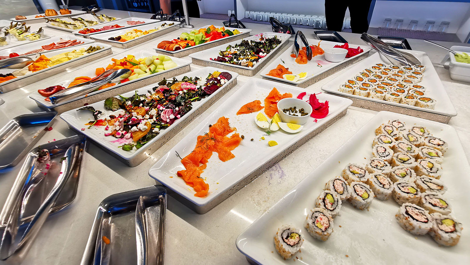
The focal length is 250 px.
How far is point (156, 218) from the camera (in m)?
0.40
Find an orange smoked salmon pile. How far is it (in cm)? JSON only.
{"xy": [206, 153], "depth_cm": 48.9}
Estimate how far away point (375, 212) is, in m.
0.41
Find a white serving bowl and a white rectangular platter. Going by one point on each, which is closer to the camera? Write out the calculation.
White serving bowl: pixel (298, 106), depth ≈ 58.2 cm
White rectangular platter: pixel (246, 150), depth ≈ 50.7 cm
Depths: 50.7 < 58.2
Answer: white rectangular platter
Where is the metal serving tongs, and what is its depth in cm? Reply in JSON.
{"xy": [90, 85], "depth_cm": 67.4}
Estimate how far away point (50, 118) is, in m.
0.62
